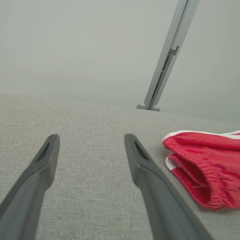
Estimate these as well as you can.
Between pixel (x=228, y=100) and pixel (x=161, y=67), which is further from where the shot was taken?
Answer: pixel (x=228, y=100)
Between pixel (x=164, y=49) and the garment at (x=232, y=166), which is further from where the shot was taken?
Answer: pixel (x=164, y=49)
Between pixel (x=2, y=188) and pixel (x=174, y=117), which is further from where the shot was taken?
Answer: pixel (x=174, y=117)
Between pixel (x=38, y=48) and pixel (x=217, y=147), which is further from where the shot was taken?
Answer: pixel (x=38, y=48)
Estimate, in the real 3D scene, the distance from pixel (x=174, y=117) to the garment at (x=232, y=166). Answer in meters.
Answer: approx. 0.242 metres
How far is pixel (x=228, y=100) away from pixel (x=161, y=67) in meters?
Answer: approx. 0.383 metres
